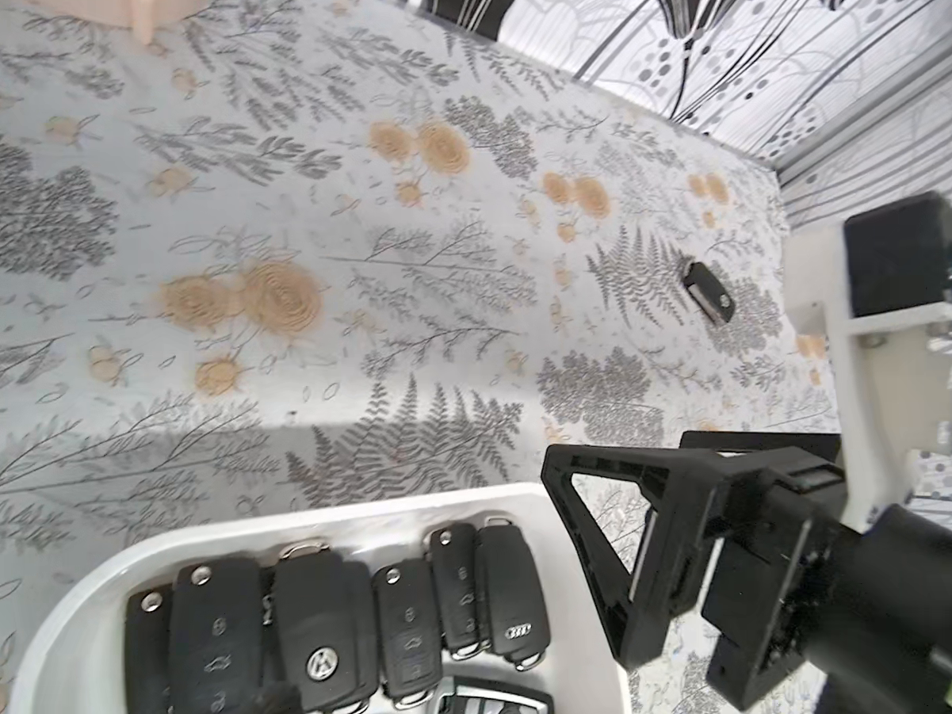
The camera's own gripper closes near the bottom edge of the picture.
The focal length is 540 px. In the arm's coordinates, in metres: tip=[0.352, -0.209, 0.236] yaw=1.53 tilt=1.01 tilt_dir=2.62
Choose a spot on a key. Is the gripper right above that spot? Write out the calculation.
Key: pixel (403, 582)
Where the gripper would land: (299, 658)
Gap right in the image ≈ 0.051 m
Gap up in the image ≈ 0.033 m
Image right, in the arm's axes = (cos(yaw), sin(yaw)) = (cos(1.53), sin(1.53)) = (0.041, 0.999)
Image up, in the arm's axes = (-sin(yaw), cos(yaw)) = (-0.999, 0.041)
Move = gap right · image right + gap up · image up = 0.051 · (0.041, 0.999) + 0.033 · (-0.999, 0.041) = (-0.031, 0.052) m
Goal = tip + move = (0.352, -0.209) + (-0.031, 0.052) = (0.321, -0.157) m
Distance to move = √((-0.031)² + 0.052²) = 0.061 m
Lined up (within 0.02 m)? 0.061 ≥ 0.02, so no
